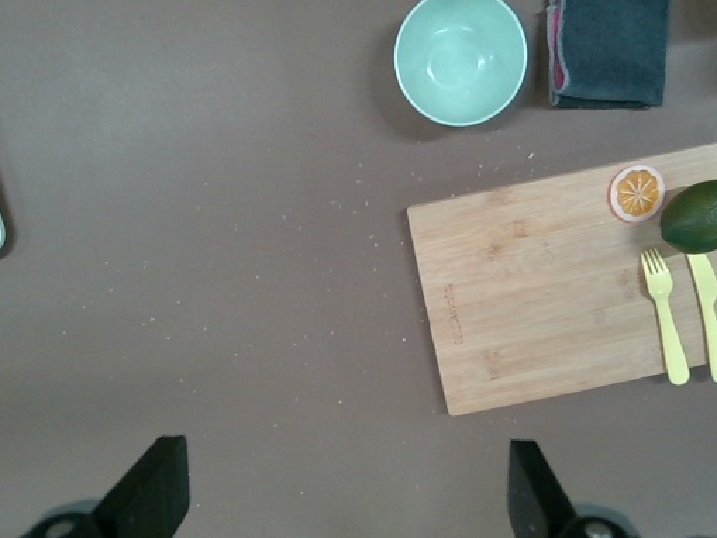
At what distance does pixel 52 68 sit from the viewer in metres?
0.55

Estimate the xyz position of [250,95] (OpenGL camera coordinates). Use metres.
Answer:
(-0.109, 0.176, -0.552)

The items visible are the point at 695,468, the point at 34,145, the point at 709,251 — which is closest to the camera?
the point at 709,251

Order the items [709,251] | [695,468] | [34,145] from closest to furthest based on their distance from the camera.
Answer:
[709,251] < [34,145] < [695,468]

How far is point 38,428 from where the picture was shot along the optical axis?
2.122ft

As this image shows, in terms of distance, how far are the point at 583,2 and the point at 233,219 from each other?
1.343 ft

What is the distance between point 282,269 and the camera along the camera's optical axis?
59.2cm

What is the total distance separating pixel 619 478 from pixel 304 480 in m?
0.37

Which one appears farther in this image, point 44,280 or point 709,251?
point 44,280

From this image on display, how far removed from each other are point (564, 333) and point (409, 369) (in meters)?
0.17

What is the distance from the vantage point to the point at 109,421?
0.64m

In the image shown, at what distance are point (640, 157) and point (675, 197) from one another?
0.192ft

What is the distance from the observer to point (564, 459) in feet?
2.07

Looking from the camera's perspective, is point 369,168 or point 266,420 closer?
point 369,168

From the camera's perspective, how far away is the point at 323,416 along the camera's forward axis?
0.63 meters

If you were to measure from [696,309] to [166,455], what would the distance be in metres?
0.59

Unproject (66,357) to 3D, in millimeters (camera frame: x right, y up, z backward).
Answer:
(-325, -98, -626)

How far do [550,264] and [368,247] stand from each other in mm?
192

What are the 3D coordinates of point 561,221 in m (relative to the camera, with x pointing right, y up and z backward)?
(0.210, 0.049, -0.552)

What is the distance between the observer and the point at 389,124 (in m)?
0.55

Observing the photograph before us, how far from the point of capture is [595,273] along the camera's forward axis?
562 millimetres

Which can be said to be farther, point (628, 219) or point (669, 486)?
point (669, 486)

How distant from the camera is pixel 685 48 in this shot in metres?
0.52
